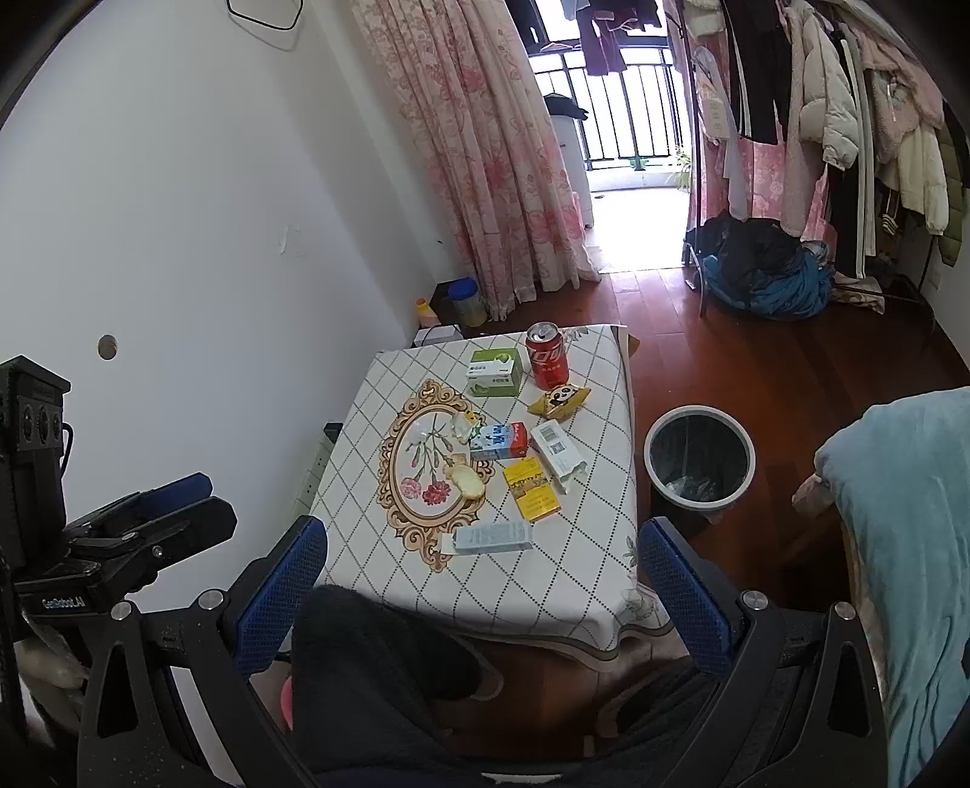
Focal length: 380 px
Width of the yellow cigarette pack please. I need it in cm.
5.6
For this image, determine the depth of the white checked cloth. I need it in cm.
43.4
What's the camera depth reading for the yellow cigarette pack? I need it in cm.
53.7
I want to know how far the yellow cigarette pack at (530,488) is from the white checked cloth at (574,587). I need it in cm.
16.0
